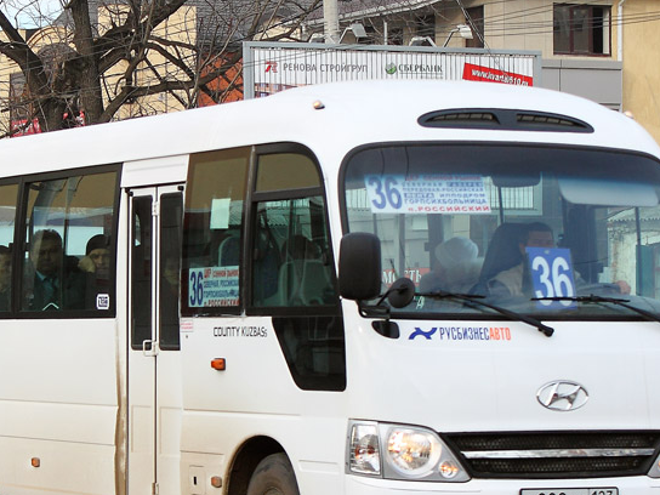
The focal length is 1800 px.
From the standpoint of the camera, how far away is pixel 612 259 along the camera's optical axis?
31.1 ft

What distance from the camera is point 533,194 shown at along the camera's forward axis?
31.0ft

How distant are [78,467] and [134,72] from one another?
22729 mm

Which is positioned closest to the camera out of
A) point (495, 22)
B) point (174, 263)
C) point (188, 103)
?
point (174, 263)

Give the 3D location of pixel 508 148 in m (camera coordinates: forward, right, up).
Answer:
(9.54, 0.95, 0.53)

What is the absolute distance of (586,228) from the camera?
946cm

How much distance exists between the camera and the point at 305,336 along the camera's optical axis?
937 cm

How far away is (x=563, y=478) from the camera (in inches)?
354

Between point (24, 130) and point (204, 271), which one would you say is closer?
point (204, 271)

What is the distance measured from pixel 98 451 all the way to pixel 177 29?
2682 cm

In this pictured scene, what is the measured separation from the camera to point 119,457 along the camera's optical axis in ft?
36.3

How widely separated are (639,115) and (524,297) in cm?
4081

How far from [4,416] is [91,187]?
1.87 m

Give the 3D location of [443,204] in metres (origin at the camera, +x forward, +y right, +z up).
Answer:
(9.26, 0.58, 0.22)

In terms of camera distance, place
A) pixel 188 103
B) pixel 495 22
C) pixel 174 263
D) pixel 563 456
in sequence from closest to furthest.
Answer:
pixel 563 456 → pixel 174 263 → pixel 188 103 → pixel 495 22

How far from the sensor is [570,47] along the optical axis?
47.7 meters

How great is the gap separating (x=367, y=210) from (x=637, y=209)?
1526mm

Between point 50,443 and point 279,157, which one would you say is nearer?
point 279,157

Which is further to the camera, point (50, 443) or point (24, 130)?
point (24, 130)

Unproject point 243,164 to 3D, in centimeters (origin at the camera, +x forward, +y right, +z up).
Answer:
(1015, -49, 47)

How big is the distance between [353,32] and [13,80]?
49.3 ft

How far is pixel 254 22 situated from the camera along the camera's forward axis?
32.4m

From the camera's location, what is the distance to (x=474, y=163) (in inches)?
371
